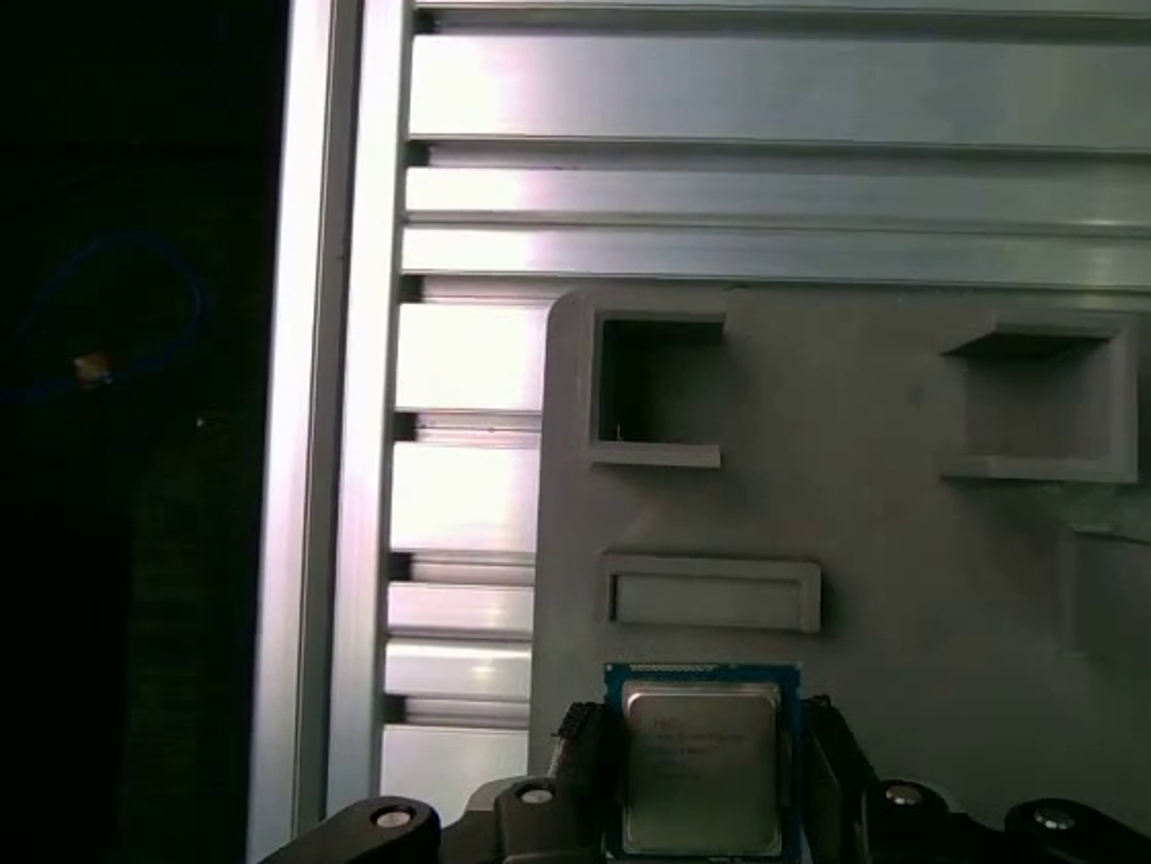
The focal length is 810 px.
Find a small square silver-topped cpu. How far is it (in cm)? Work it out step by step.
Position in the image: (704, 741)
Edge pixels: (701, 684), (701, 854)
Apparent size = 854 − 684 = 170 px
Physical size ≈ 3.0 cm
Depth = focal length × physical size / apparent size = 810 × 3.0 / 170 = 14.3 cm
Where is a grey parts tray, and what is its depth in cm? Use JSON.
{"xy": [872, 487], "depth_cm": 22.0}
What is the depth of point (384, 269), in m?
0.234
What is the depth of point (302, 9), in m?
0.239
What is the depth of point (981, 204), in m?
0.231
